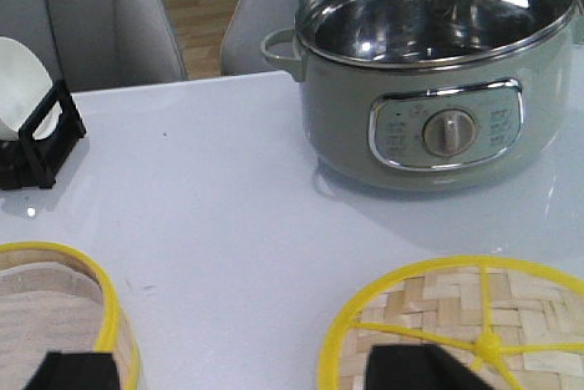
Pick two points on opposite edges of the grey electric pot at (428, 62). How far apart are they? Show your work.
Physical size ≈ 25.7 cm
Edge pixels: (303, 4), (561, 119)
Size in pixels = √((561 - 303)² + (119 - 4)²) = 282 px
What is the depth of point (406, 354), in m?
0.10
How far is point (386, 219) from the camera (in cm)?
56.1
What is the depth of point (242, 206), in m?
0.62
